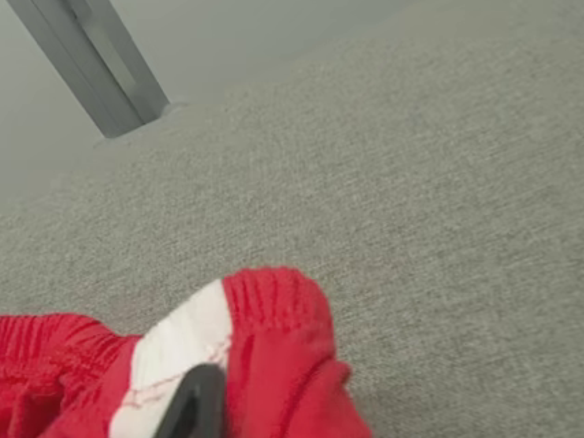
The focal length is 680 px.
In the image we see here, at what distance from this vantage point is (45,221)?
0.275m

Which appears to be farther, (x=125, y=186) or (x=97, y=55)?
(x=97, y=55)

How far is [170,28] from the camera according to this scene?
58.1 centimetres

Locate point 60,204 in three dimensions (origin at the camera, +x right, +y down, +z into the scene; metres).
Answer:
(-0.098, -0.006, 0.283)

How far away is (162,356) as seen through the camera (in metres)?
0.114

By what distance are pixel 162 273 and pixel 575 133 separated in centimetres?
12.2

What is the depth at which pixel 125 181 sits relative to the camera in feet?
0.893

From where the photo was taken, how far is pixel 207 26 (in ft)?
1.911

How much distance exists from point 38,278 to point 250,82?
0.402ft

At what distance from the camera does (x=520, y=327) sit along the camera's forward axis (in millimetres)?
144

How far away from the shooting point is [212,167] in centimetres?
25.0

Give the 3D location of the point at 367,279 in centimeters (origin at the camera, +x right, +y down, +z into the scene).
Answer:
(1.9, 1.6, 17.1)

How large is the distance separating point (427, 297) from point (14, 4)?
50.5cm

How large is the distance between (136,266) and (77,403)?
0.075 meters

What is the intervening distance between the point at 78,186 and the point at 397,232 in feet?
0.536

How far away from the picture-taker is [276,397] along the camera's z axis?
0.087 meters

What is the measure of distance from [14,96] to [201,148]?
1.309 ft

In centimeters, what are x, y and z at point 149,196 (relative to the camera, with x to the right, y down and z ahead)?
(-5.3, -0.8, 25.3)

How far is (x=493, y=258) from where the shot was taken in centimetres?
16.1
